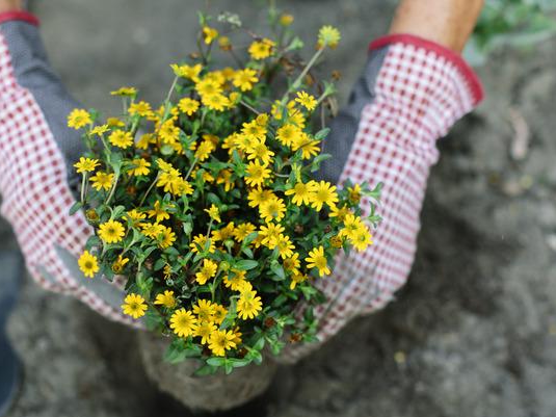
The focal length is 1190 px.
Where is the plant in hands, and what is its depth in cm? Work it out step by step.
Position in the image: (221, 197)
Edge pixels: (200, 371), (271, 6)
Apparent size = sqrt((271 - 200)^2 + (371 - 6)^2) = 372 px
True size ≈ 20.6 cm
Distance = focal length * true size / apparent size = 1190 * 20.6 / 372 = 65.9 cm
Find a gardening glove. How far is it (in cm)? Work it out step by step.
Position in the image: (392, 159)
Edge pixels: (301, 356), (426, 41)
Apparent size = sqrt((426 - 301)^2 + (356 - 41)^2) = 339 px
True size ≈ 20.6 cm
Distance = focal length * true size / apparent size = 1190 * 20.6 / 339 = 72.3 cm
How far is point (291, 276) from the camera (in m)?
0.654
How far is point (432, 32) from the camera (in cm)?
72.6
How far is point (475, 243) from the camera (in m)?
0.910
